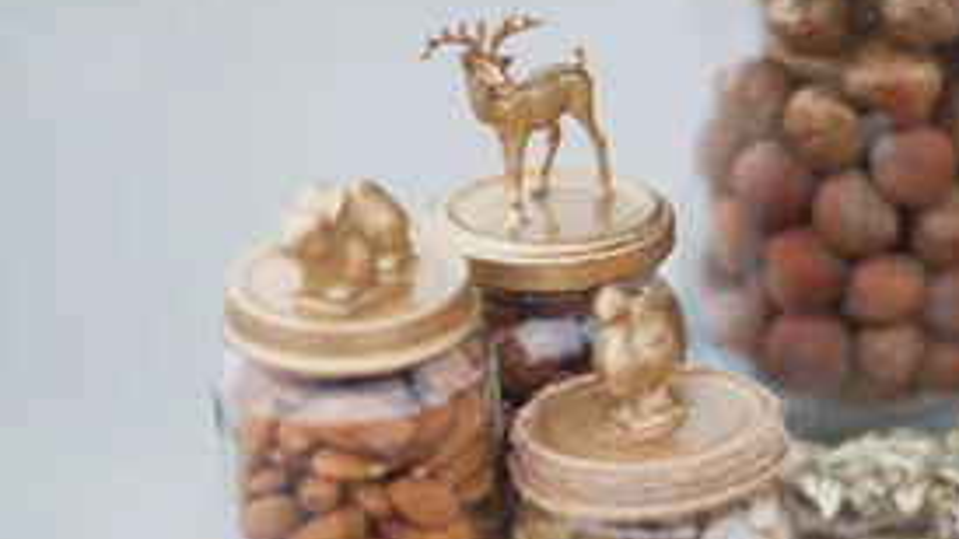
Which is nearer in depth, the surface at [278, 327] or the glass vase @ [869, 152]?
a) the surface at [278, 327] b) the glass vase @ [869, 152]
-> a)
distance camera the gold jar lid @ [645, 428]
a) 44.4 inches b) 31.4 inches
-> b)
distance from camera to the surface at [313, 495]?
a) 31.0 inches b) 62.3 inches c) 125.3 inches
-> a)
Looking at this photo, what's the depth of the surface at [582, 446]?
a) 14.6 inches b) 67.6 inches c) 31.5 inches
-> c)
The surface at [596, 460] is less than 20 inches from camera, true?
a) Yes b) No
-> b)
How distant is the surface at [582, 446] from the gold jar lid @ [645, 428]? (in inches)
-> 0.6 inches
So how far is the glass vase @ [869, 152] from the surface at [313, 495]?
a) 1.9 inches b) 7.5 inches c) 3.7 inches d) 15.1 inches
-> b)
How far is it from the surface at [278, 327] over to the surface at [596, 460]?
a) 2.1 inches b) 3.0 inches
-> b)
